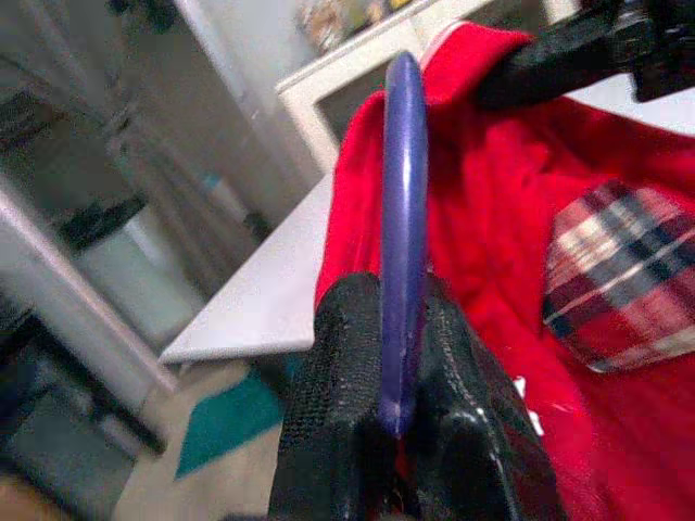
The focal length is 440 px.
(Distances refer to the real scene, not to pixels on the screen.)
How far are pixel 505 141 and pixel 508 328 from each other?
8.7cm

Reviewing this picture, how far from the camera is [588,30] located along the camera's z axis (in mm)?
171

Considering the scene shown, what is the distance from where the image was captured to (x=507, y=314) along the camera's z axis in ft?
0.689

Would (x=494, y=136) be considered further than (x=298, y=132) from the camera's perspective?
No

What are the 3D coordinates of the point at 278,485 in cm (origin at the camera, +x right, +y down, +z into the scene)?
(-1.0, 3.1, 6.1)

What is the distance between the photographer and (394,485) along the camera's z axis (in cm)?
6.2

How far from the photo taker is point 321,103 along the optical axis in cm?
103.4

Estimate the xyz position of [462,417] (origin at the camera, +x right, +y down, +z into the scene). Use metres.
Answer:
(0.014, 0.020, 0.057)

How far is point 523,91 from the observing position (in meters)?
0.192

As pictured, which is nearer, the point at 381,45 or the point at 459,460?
the point at 459,460

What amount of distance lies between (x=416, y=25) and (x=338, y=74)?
0.688 ft

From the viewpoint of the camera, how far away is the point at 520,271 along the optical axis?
20.5 cm

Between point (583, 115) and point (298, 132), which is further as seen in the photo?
point (298, 132)

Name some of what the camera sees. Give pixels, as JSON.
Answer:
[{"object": "purple hanger", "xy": [402, 216]}]

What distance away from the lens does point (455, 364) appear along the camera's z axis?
0.063 m

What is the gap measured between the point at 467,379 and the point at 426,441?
0.010 m

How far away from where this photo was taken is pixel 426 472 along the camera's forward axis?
0.061 metres
